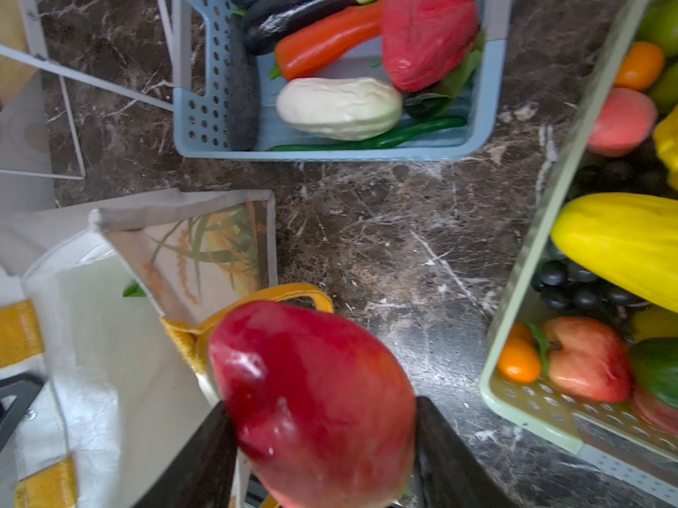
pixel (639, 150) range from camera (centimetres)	20
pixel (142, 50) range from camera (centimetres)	42
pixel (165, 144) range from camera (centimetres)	42
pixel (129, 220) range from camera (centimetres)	17
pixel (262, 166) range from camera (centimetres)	36
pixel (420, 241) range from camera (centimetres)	29
